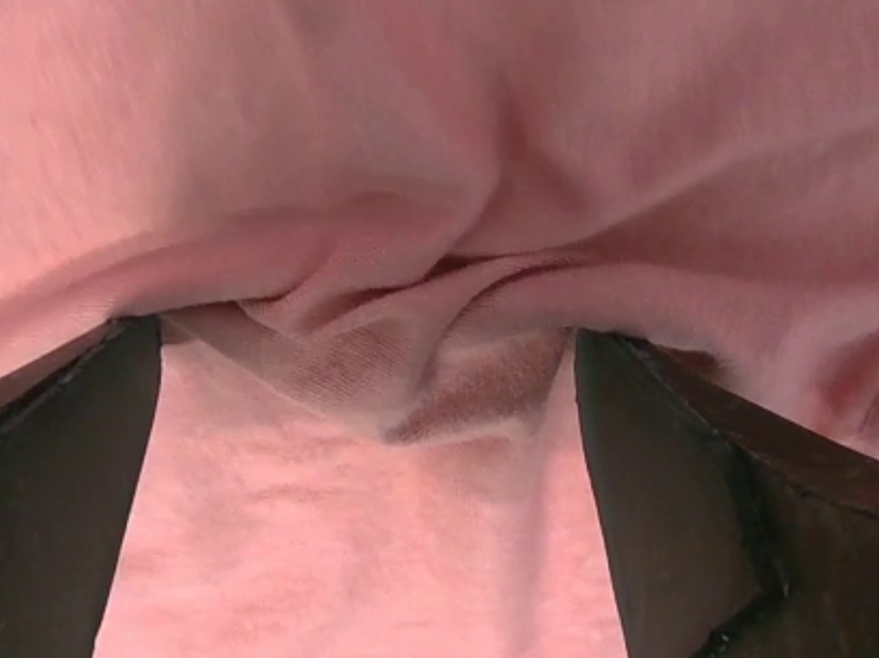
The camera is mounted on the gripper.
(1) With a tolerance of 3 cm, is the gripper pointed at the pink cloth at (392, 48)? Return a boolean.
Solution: false
